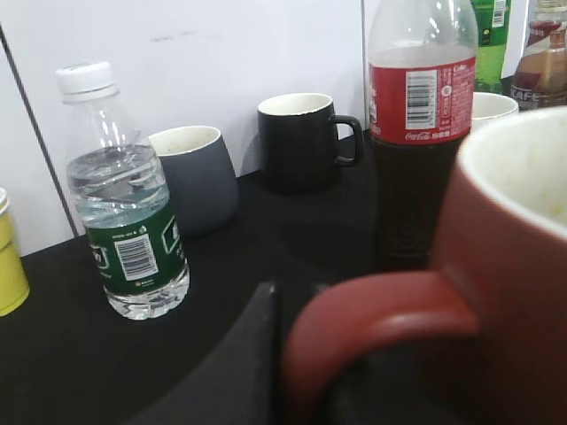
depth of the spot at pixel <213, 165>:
15 in
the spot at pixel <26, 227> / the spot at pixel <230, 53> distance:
10 in
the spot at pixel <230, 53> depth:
18 in
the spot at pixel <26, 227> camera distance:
16 in
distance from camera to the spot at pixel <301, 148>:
17 in
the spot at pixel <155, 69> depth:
17 in
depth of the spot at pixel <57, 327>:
12 in
